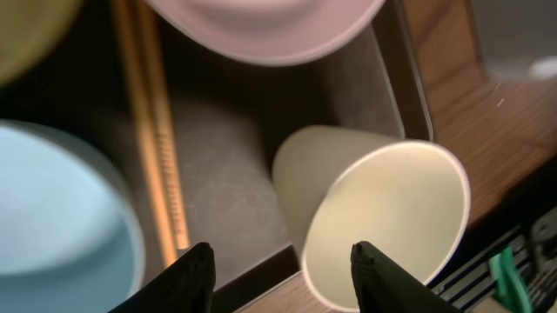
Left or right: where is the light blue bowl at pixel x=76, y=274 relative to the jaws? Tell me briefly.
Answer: Left, judging by the image.
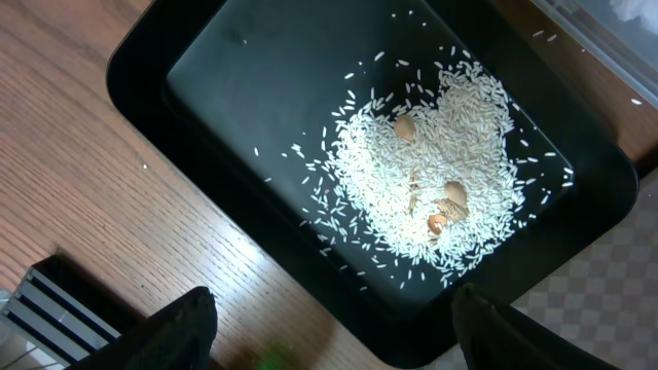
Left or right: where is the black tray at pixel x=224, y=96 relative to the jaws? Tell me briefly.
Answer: Left, judging by the image.
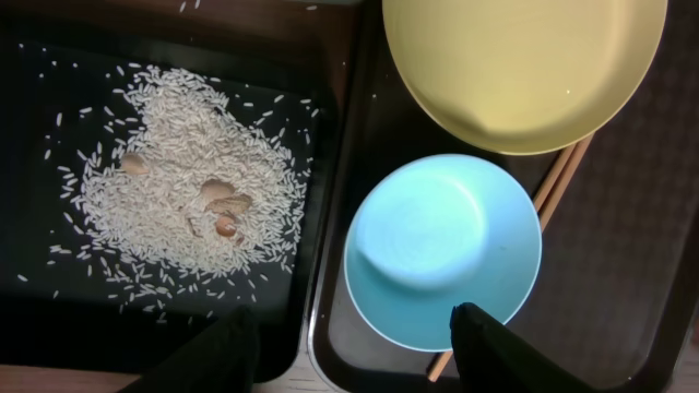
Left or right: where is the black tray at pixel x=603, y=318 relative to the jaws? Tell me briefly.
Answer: Right, judging by the image.
